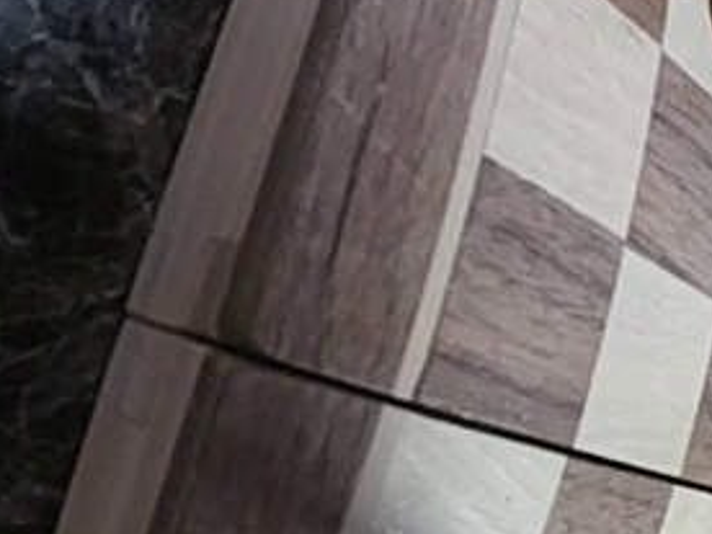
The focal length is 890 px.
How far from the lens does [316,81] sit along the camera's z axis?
0.284ft

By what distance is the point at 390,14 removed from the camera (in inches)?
3.59

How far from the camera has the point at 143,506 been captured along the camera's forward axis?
8.2 centimetres

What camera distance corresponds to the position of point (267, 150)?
0.282ft

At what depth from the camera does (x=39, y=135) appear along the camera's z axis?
3.73 inches

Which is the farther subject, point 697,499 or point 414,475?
point 697,499

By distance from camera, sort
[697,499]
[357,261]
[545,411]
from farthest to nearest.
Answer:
[697,499]
[545,411]
[357,261]

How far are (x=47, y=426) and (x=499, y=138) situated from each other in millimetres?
63

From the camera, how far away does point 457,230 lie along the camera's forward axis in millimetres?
99

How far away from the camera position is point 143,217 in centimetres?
10.4

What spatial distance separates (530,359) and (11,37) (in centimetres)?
7.3

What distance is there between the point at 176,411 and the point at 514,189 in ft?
0.157

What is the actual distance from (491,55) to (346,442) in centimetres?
4.7

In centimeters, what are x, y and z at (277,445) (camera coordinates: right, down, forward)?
(-0.8, 1.8, 8.6)

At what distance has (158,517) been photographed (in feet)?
0.263

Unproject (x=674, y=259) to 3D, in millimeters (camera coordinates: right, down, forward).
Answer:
(48, -1, 128)

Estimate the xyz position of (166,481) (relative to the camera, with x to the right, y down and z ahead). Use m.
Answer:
(-0.018, 0.020, 0.081)

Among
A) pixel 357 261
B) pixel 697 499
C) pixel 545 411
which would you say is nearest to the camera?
pixel 357 261

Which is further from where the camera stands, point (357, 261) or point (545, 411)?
point (545, 411)

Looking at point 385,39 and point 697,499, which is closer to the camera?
point 385,39

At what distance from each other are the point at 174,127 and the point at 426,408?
45 millimetres

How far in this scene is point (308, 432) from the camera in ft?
0.291
